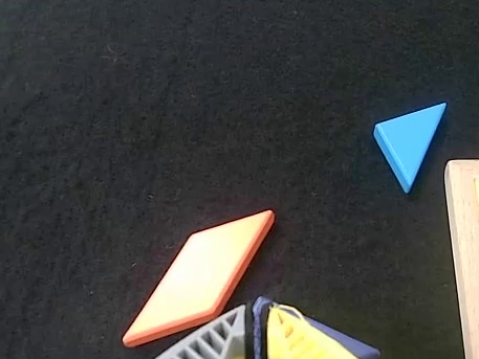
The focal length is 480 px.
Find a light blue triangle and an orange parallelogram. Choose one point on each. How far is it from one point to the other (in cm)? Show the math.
Light blue triangle: at (411, 140), depth: about 20.4 cm
Orange parallelogram: at (201, 273), depth: about 18.6 cm
Offset in the image plane: about 10.3 cm
Depth offset = 20.4 - 18.6 = 1.8 cm
Total distance = sqrt(offset in the image plane^2 + depth offset^2) = sqrt(10.3^2 + 1.8^2) = 10.5 cm
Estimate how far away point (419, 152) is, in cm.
20.1
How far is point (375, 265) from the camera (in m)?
0.186
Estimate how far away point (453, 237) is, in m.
0.186
